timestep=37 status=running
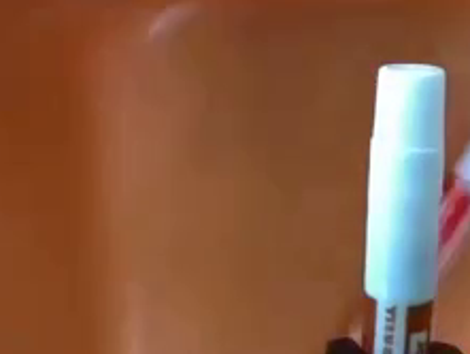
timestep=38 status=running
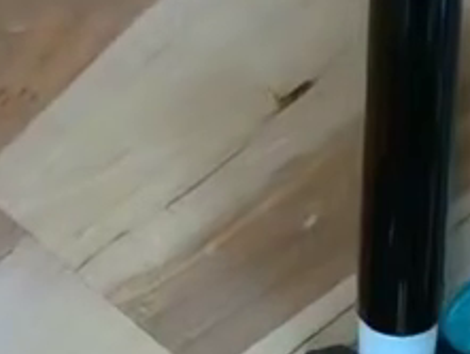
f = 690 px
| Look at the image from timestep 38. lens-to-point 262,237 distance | 0.069 m |
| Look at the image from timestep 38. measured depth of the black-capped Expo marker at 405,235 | 0.065 m |
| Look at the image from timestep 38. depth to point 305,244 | 0.069 m |
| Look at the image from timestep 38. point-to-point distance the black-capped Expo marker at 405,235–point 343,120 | 0.013 m |
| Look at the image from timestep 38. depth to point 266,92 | 0.063 m |
